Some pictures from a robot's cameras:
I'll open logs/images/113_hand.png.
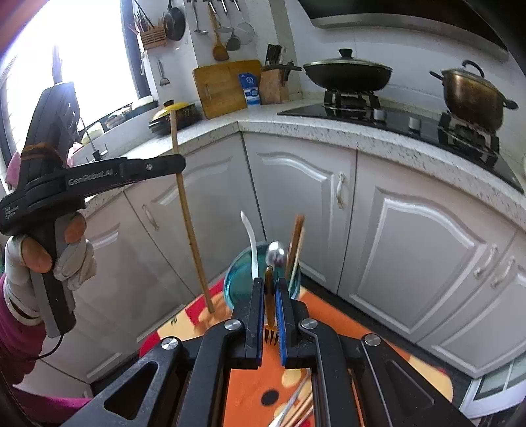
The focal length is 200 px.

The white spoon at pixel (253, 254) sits 0.319 m from the camera.
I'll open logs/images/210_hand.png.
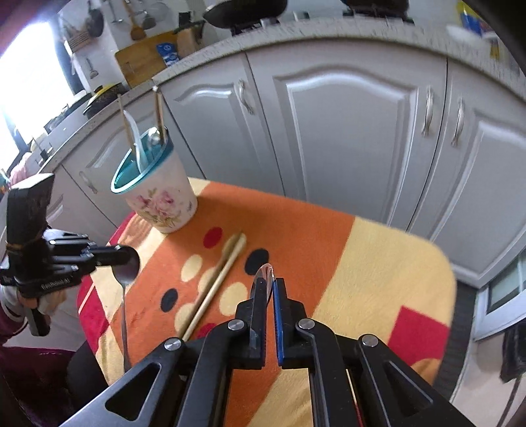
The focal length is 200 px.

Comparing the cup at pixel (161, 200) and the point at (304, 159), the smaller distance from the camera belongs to the cup at pixel (161, 200).
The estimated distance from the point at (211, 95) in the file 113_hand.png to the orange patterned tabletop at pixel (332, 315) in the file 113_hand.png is 0.994 m.
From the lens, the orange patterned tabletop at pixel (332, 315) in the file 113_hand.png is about 0.358 m away.
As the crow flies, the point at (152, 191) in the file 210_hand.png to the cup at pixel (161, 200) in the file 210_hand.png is 0.022 m.
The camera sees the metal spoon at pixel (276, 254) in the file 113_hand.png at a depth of 0.319 m.
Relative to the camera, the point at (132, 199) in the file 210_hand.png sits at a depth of 0.236 m.
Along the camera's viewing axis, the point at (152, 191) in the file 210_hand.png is 0.241 m out.
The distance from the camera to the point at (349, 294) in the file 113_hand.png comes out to 0.782 m.
